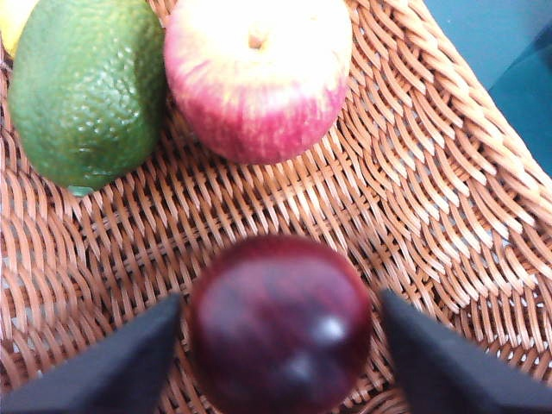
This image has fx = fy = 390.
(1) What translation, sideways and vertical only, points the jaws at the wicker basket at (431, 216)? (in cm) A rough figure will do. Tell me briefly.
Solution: 6 cm right and 1 cm up, roughly.
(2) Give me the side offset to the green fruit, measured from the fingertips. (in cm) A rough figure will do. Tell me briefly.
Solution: From here, 7 cm left.
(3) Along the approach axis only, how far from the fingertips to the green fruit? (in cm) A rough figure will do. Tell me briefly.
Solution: Looks like 4 cm.
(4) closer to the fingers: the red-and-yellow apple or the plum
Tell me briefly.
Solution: The answer is the plum.
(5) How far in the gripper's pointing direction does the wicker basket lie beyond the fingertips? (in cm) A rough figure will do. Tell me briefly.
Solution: 5 cm in the pointing direction.
